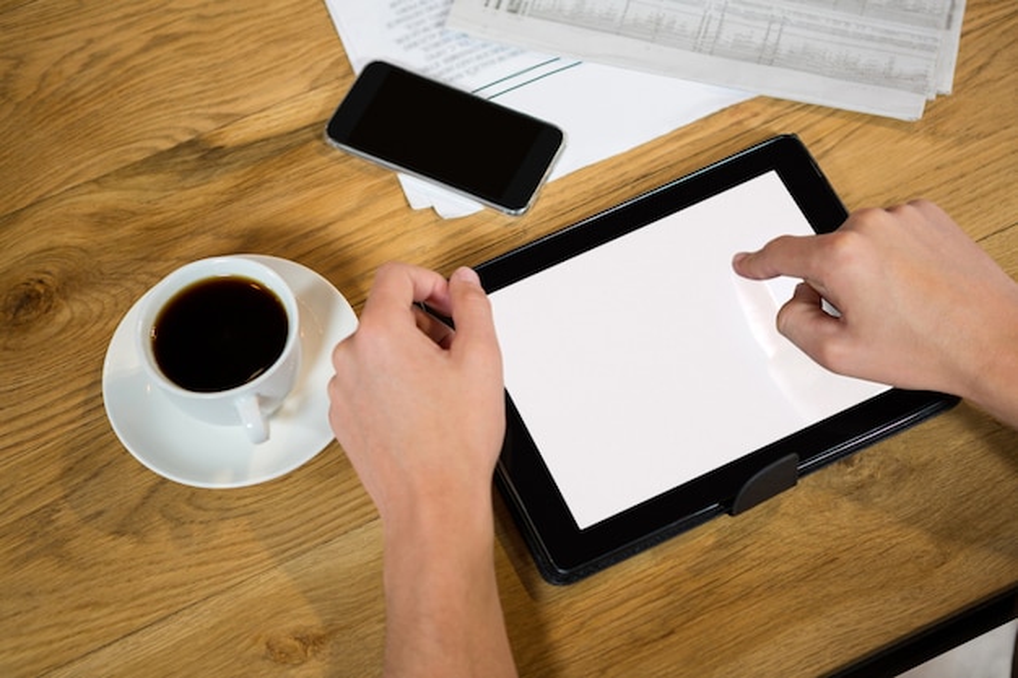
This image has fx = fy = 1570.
Kindly provide the distance between the white saucer @ 230,444 and the smartphone @ 446,137. Don't use digits. -> nine inches
how far away is the tablet computer from the camera in this shot
Don't use digits. -> thirty-six inches
Distance of the white coffee cup from the lens? Don't use digits. -> thirty-five inches
Find the depth of the white saucer. Don't use digits. -> thirty-five inches
